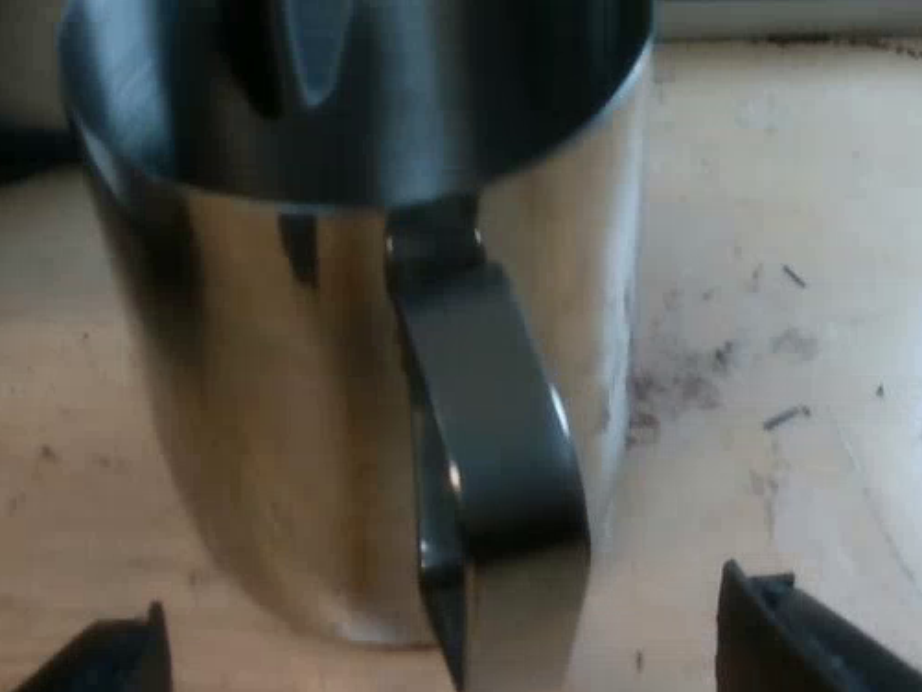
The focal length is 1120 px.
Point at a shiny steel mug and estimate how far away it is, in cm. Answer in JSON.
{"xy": [367, 310], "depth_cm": 12.4}
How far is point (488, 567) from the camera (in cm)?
10.8
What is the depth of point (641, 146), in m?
0.141
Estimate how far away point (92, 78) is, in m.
0.143
